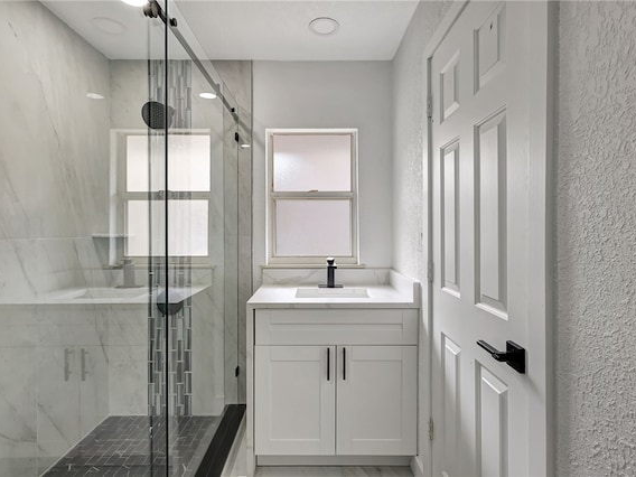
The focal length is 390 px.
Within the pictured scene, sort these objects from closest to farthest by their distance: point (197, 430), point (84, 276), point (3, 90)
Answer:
point (3, 90), point (84, 276), point (197, 430)

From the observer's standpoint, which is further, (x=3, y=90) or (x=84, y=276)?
(x=84, y=276)

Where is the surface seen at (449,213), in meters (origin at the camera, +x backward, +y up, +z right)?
(-1.49, 0.10, 0.51)

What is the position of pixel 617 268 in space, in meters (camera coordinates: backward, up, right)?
(-0.67, -0.05, 0.52)

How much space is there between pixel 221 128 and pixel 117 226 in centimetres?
98

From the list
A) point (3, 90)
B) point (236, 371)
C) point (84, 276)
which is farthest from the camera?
point (236, 371)

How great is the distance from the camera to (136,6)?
127cm

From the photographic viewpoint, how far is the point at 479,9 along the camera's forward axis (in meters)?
1.19

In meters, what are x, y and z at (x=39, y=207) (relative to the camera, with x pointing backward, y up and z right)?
(-1.19, 0.10, -0.86)

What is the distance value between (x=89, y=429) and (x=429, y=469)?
1.40m

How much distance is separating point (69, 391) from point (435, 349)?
140cm

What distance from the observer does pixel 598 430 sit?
0.71 meters

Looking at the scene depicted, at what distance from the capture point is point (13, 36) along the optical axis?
1.09 meters

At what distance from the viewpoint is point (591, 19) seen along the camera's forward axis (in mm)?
724

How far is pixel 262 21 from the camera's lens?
7.06 feet

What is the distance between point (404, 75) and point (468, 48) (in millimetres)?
1042

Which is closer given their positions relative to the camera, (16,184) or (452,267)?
(16,184)

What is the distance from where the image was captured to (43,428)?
124 centimetres

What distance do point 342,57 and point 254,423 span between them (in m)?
2.29

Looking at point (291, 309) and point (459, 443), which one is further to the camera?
point (291, 309)

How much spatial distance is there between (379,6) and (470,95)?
1.08 m

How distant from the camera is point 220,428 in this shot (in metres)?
2.07

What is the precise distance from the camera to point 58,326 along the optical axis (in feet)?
4.14
